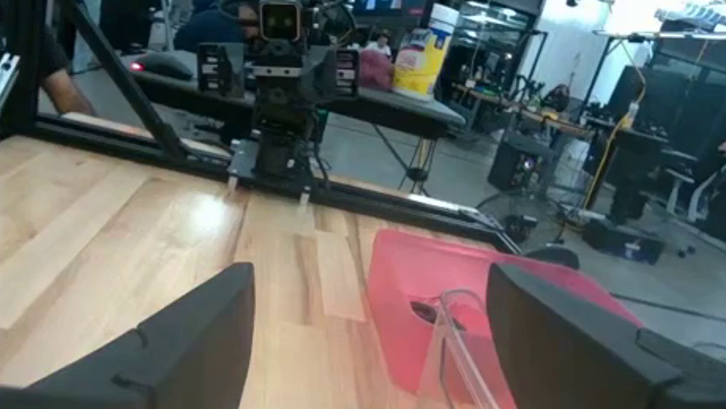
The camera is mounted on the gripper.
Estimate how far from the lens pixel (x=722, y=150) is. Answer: 4.97 m
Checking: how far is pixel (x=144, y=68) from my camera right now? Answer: 1.03 m
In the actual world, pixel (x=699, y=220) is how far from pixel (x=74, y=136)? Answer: 5.84 m
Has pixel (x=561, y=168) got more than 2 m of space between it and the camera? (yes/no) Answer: yes
